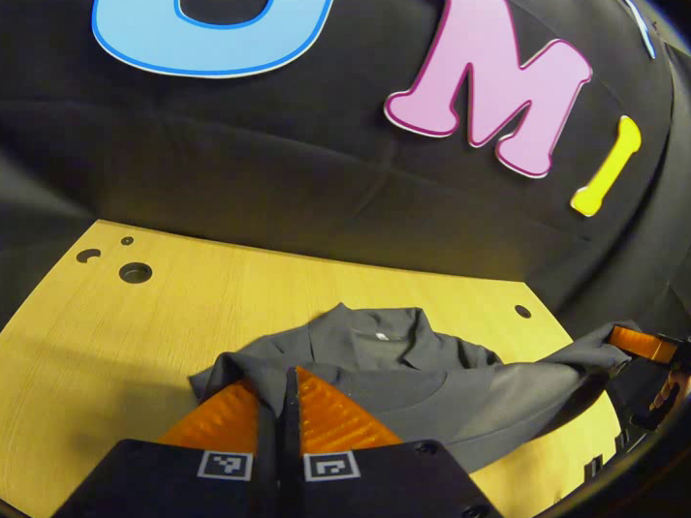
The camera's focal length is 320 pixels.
The distance of the point at (134, 246) from the yellow wooden table @ (117, 352) is about 252 mm.
Of the two, the point at (134, 246) and the point at (103, 64), the farther is the point at (134, 246).
Between the yellow wooden table @ (117, 352) and the point at (353, 170), the one that lies farther from the camera is the point at (353, 170).
The range from the camera to the point at (347, 275) is 594 mm.
